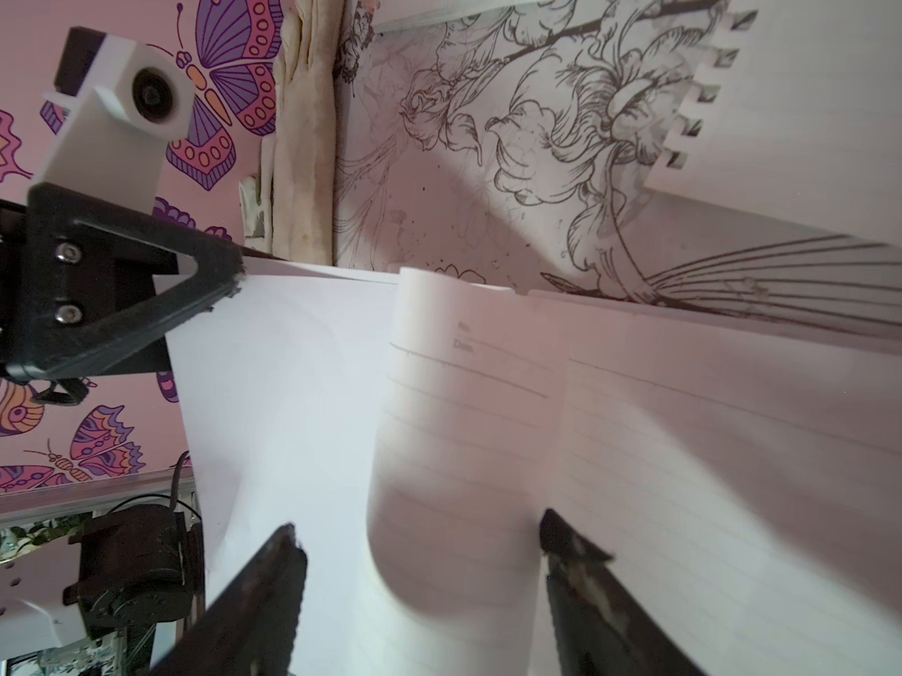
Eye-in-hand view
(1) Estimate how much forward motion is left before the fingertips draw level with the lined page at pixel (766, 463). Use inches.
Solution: 0.7
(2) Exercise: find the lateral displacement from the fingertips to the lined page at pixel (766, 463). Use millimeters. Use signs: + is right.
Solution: 97
